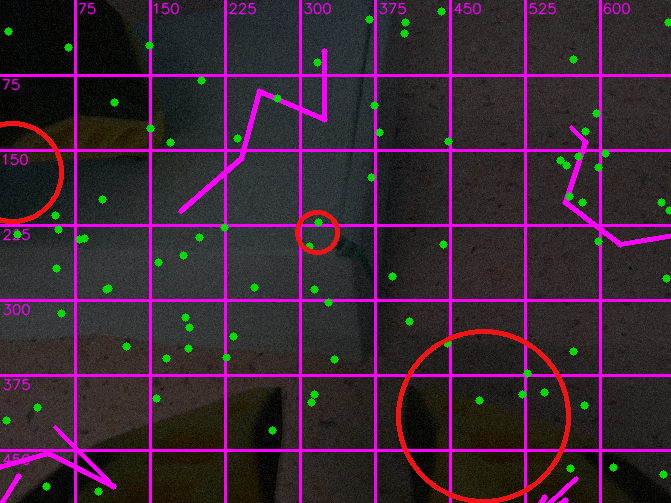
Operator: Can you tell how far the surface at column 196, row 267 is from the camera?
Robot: About 11.7 centimeters.
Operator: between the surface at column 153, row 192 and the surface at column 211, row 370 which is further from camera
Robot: The surface at column 211, row 370 is more distant.
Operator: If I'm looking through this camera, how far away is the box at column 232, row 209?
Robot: 11.7 centimeters from the camera.
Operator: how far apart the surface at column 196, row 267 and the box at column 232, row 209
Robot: About 2.0 centimeters, straight-line.
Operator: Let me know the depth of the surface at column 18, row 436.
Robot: Roughly 16.0 centimeters from the viewpoint.
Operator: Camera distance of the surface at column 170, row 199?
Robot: Its depth is about 12.4 centimeters.
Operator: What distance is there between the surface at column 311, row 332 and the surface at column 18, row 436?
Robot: ~13.1 centimeters
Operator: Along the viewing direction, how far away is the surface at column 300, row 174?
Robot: It's 11.6 centimeters away.
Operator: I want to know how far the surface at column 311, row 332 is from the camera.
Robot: Roughly 13.0 centimeters from the viewpoint.
